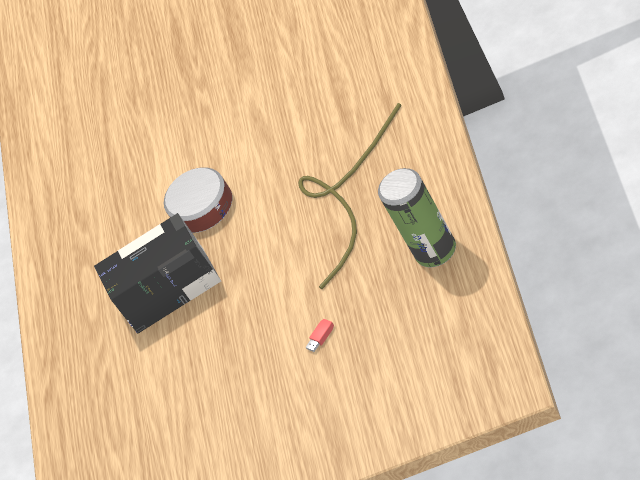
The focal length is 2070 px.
1. From where this photo was taken, how far away is the box at [157, 273], in cm? Leave out the unit.
253
2. Does the gap between the lens and the can at [199, 198] exceed 500 centimetres? Answer yes or no.
no
3. is point [142, 314] further away than 490 centimetres from cam
Answer yes or no.
no
4. How far does the camera sit from point [389, 188], in cm? Leave out the unit.
239
5. What is the distance between the box at [157, 273] and the can at [199, 198], measured point to point, in cm? Leave out the unit.
15
6. Point [633, 338] closer than 200 centimetres to the lens? Answer yes or no.
no
